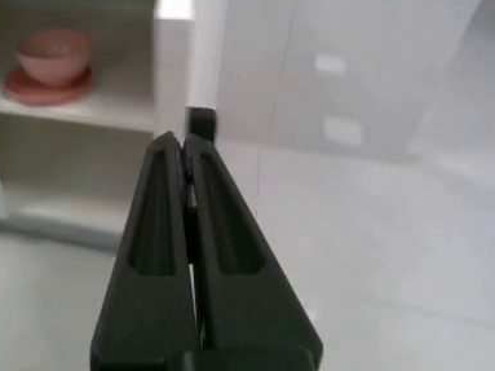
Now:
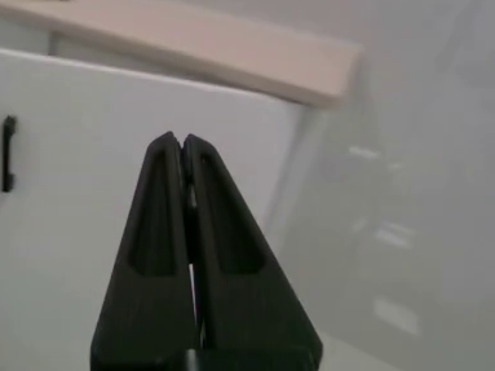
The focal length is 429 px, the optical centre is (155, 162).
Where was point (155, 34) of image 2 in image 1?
out of view
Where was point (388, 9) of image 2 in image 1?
out of view
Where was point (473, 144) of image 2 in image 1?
out of view
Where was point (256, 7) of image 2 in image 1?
out of view
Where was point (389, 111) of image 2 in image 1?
out of view
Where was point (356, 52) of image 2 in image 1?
out of view
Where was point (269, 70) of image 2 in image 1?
out of view
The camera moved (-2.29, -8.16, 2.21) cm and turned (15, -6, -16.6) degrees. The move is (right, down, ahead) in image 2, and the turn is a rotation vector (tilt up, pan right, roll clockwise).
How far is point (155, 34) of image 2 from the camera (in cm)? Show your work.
Match in image 1: out of view, so can't triangulate
Estimated depth ≈ 68.0 cm
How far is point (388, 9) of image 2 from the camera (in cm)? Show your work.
Match in image 1: out of view, so can't triangulate
Estimated depth ≈ 95.3 cm
